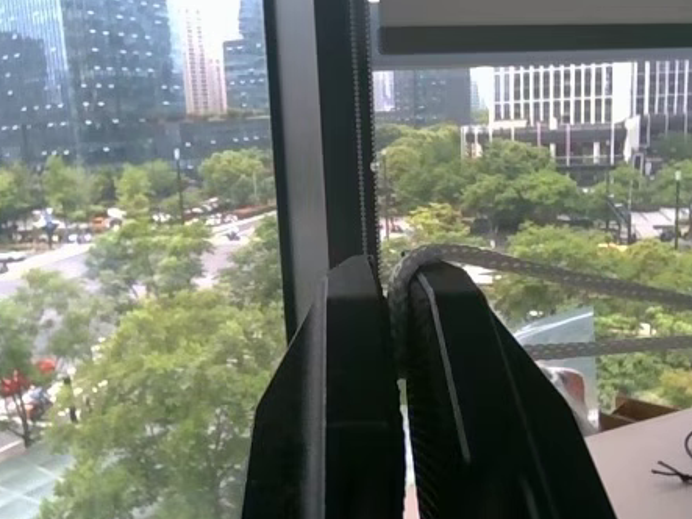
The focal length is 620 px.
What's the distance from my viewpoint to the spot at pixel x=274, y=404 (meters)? 0.071 m.
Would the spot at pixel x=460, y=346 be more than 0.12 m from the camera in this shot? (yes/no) No.
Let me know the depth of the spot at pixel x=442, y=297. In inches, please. 3.2 in.
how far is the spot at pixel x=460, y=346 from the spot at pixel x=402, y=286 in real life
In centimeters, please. 2.0 cm.
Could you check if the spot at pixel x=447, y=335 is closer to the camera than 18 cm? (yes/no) Yes.
